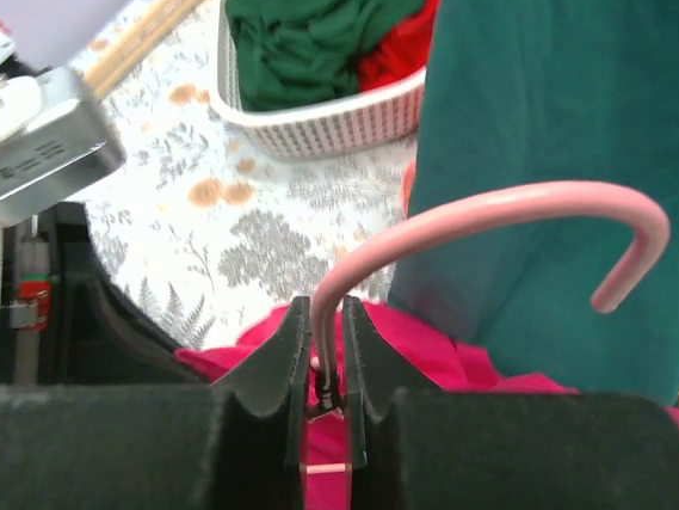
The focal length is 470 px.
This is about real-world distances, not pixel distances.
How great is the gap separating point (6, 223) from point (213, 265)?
323 mm

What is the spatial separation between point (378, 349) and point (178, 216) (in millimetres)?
451

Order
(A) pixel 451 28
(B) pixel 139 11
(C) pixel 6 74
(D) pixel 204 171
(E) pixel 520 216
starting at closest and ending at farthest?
(E) pixel 520 216 → (C) pixel 6 74 → (A) pixel 451 28 → (D) pixel 204 171 → (B) pixel 139 11

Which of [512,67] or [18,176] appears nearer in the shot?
[18,176]

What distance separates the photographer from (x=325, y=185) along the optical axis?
0.49 meters

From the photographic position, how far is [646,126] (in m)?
0.26

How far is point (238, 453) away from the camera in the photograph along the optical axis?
0.04 metres

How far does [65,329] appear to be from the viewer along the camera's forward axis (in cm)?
17.2

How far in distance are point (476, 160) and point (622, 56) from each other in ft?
0.30

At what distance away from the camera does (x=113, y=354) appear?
0.641 ft

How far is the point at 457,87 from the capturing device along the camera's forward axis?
0.19 meters

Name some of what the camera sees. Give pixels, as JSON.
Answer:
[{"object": "pink wire hanger", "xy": [477, 212]}]

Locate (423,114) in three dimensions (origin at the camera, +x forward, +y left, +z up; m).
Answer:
(0.206, -0.037, 0.062)

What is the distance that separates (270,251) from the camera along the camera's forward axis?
46.1cm

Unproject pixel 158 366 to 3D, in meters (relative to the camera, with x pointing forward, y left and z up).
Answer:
(0.212, 0.082, -0.050)

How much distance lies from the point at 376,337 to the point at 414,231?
0.03 meters

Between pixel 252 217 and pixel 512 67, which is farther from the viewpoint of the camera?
pixel 252 217

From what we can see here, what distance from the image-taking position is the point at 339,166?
497mm
